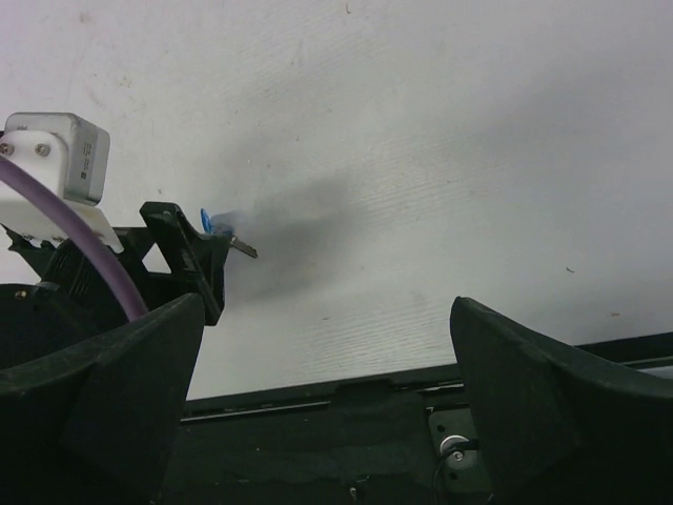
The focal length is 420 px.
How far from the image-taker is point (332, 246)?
36.9 cm

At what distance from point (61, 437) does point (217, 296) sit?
238mm

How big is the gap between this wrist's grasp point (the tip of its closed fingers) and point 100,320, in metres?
0.151

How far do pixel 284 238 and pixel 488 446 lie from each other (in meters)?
0.293

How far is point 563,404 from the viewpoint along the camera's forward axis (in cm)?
7.7

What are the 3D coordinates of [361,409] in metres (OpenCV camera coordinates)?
(0.024, 0.142, 0.370)

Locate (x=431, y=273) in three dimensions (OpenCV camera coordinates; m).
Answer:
(0.080, 0.018, 0.341)

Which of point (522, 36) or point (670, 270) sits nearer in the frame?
point (670, 270)

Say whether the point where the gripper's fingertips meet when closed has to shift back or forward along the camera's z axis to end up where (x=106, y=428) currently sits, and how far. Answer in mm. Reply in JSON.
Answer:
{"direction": "back", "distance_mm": 65}

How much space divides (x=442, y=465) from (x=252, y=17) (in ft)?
1.401

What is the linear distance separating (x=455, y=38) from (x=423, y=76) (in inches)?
1.44

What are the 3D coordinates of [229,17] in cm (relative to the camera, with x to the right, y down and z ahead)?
(-10.0, -22.3, 39.2)

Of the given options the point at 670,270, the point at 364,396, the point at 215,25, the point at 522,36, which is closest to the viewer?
the point at 670,270

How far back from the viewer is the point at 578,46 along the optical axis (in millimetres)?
296

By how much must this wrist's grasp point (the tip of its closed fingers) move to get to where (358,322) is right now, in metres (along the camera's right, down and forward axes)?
(0.024, 0.044, 0.216)

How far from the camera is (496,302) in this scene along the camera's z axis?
1.065ft

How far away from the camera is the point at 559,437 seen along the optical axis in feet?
0.258

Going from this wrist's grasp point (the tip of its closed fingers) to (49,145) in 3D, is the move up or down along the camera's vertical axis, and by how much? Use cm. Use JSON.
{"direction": "up", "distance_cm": 6.7}

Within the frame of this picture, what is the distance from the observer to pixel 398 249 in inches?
13.74

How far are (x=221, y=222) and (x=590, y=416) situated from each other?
0.375 metres

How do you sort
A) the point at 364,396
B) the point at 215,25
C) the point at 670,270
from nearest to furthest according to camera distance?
1. the point at 670,270
2. the point at 364,396
3. the point at 215,25

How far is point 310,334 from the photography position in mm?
382

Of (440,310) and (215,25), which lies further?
(215,25)

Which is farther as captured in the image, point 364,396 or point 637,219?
point 364,396

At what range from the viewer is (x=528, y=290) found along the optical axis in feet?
1.038

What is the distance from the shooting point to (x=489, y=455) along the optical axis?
0.369 ft

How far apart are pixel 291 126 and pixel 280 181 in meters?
0.050
